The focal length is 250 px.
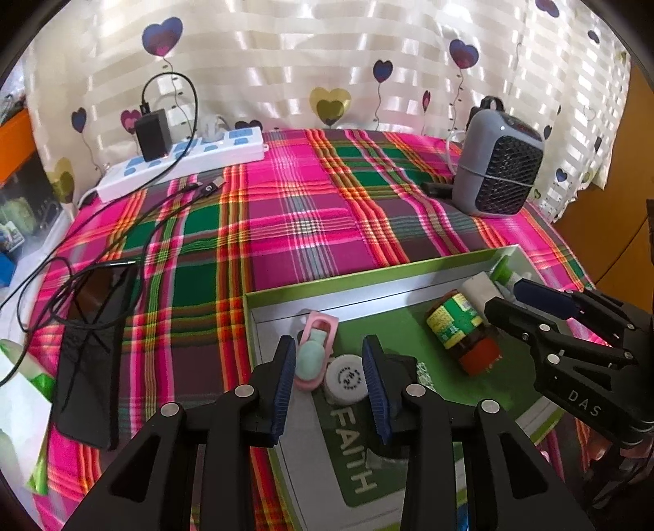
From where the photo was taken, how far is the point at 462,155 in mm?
219

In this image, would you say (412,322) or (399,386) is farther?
(412,322)

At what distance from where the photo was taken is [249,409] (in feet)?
0.232

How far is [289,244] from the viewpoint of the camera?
207mm

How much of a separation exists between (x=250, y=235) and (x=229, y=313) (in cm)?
7.5

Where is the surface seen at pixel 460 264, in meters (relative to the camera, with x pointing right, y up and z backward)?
(0.104, 0.011, -0.177)

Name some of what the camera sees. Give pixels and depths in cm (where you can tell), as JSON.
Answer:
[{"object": "white round cap", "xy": [346, 380], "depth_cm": 12.6}, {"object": "green label", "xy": [462, 327], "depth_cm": 14.0}, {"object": "black phone", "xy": [92, 360]}, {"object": "white power strip", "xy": [184, 163], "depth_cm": 26.2}, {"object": "grey fan heater", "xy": [497, 168], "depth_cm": 19.9}, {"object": "green box", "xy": [368, 282], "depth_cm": 15.9}]

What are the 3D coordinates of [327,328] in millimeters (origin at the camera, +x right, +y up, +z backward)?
(0, -29, -145)

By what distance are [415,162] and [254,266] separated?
0.289m

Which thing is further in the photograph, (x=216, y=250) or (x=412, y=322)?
(x=216, y=250)

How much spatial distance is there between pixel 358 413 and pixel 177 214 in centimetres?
24.5

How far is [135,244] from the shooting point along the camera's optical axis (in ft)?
0.647

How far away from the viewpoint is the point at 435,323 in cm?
15.7

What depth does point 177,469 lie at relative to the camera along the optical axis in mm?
45

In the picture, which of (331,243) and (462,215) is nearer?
(331,243)

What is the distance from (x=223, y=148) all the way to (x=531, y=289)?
1.178ft

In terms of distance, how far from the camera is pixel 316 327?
0.145 m

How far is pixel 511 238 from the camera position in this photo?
24.8 cm
